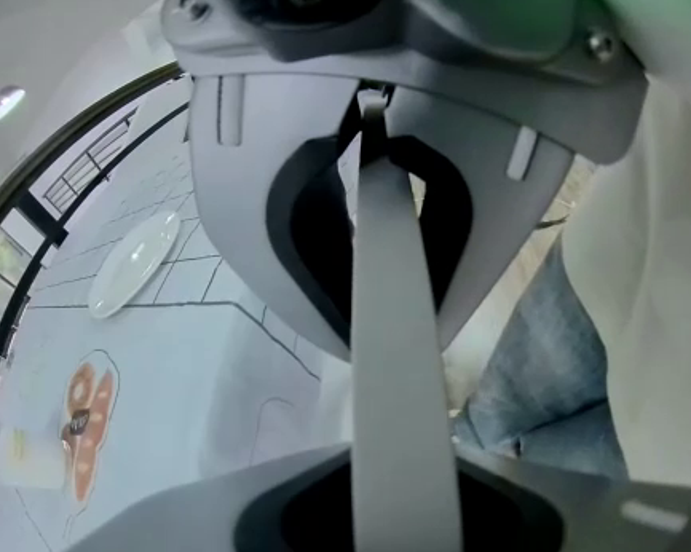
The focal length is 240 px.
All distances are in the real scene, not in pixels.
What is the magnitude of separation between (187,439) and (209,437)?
15 millimetres

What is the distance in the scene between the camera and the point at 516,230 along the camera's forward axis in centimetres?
7.3

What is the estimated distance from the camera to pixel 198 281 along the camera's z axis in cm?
19.8

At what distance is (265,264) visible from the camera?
8.8 centimetres

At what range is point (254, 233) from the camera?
8.2cm

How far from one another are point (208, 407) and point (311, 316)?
0.105 meters

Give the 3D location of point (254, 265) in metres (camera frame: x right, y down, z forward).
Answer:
(-0.034, -0.004, 0.090)

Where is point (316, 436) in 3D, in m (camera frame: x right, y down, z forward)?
(-0.046, 0.214, 0.283)

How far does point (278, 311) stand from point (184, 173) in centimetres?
42.6

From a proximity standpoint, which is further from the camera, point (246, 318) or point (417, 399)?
point (246, 318)

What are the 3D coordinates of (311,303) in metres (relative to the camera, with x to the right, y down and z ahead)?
(-0.014, 0.011, 0.098)

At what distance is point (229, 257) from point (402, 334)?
0.071 metres

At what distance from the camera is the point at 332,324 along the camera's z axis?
102mm

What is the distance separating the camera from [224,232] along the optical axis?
83 millimetres

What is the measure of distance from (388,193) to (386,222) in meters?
0.014

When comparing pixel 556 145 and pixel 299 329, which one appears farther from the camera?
pixel 299 329

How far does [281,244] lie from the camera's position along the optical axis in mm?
83

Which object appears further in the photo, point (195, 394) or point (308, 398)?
point (308, 398)

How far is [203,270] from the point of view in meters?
0.206

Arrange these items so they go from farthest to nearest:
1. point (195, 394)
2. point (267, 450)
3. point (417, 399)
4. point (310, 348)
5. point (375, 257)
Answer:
point (310, 348) > point (267, 450) > point (195, 394) > point (375, 257) > point (417, 399)

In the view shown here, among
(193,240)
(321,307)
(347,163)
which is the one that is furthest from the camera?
(347,163)

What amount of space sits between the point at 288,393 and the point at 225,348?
3.92 inches

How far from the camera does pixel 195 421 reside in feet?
0.416
